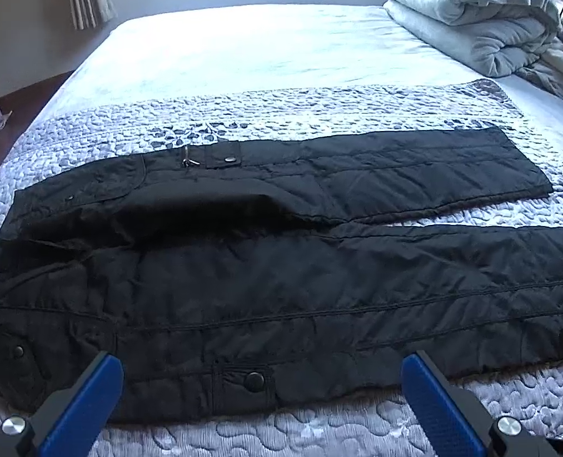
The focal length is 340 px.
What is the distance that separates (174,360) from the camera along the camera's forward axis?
11.95 inches

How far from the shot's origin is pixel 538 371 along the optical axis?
29.9 cm

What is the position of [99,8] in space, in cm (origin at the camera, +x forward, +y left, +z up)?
(143.9, 98.9, 128.5)

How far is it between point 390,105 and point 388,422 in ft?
2.10

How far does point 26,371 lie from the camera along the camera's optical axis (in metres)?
0.27

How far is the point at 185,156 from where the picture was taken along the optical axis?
0.52 meters

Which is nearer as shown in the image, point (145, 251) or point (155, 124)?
point (145, 251)

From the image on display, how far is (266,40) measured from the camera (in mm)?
996

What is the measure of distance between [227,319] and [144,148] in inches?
15.29

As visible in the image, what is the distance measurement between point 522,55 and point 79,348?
4.640ft

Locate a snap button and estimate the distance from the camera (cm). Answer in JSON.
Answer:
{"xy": [256, 381], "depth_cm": 29.3}

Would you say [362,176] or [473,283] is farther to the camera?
[362,176]

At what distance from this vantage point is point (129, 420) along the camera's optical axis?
26.5 centimetres

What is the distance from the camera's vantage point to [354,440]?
26.6 centimetres

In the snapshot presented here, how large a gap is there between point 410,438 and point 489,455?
0.26 metres

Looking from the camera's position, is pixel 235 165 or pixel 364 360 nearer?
pixel 364 360

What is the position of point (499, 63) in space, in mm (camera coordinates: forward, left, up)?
(844, -703, 551)

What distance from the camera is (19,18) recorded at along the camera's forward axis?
55.08 inches
